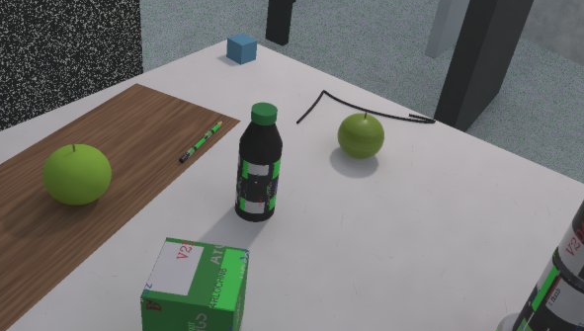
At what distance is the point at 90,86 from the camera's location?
50.72 inches

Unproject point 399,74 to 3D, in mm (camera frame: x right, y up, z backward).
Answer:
(548, 463, -2702)

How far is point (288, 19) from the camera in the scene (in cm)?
272.3

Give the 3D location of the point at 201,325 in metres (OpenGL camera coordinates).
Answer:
(-0.075, -0.133, -0.458)

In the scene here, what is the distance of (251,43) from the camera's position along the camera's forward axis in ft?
3.39

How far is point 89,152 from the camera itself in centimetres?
66.6

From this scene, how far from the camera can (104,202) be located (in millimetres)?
699

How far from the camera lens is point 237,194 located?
690 mm

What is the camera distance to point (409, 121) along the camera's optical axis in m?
0.94

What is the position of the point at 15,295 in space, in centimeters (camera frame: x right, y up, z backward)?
(-28.1, -13.2, -57.6)

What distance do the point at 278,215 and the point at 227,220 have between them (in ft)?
0.22

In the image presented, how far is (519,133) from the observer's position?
7.768ft

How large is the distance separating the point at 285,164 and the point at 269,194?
0.13 m

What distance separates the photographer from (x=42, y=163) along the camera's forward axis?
746 millimetres
